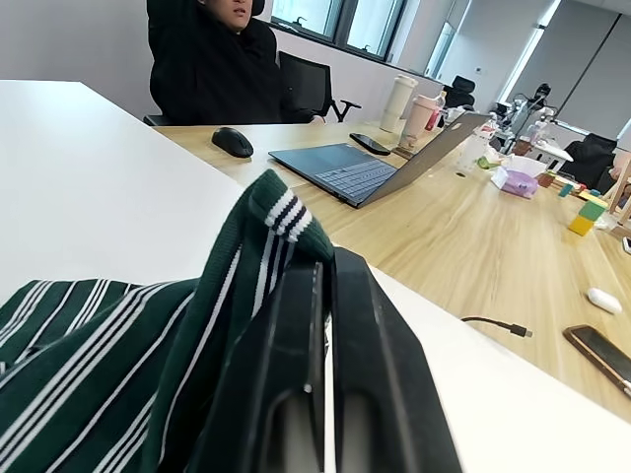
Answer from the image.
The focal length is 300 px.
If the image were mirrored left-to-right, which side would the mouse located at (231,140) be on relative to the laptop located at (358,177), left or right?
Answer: Right.
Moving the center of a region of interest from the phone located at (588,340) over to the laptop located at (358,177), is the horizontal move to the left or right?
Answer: Left.
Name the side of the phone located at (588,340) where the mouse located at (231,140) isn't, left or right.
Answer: Right.
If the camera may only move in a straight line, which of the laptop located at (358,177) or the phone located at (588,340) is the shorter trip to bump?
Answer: The phone.
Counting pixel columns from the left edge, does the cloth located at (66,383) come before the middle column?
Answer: Yes.
